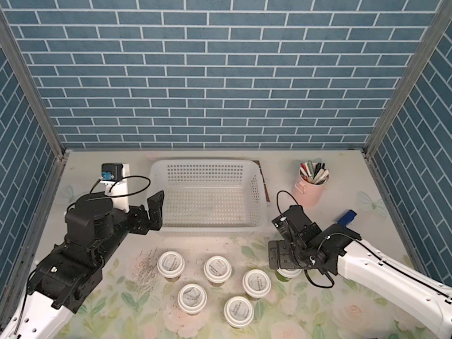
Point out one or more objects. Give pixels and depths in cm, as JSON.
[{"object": "yogurt cup", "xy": [192, 298], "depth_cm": 81.6}, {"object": "pens in holder", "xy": [315, 173], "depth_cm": 103.4}, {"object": "yogurt cup", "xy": [217, 270], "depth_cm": 86.3}, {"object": "red chopsticks packet", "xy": [263, 177], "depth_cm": 113.7}, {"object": "yogurt cup bottom", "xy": [238, 311], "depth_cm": 79.3}, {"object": "yogurt cup", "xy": [256, 284], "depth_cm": 84.2}]
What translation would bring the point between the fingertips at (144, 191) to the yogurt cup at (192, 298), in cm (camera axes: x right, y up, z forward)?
10.0, -27.3, 11.0
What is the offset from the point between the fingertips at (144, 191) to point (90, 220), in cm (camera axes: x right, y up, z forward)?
-4.0, -3.3, -22.6
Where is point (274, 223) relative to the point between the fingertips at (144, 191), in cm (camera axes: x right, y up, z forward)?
27.5, -6.5, -2.2
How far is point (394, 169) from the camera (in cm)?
113.0
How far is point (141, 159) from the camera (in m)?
1.221
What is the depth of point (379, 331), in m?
0.835
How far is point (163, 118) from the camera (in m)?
1.161
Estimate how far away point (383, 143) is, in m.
1.202
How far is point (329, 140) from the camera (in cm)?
124.6
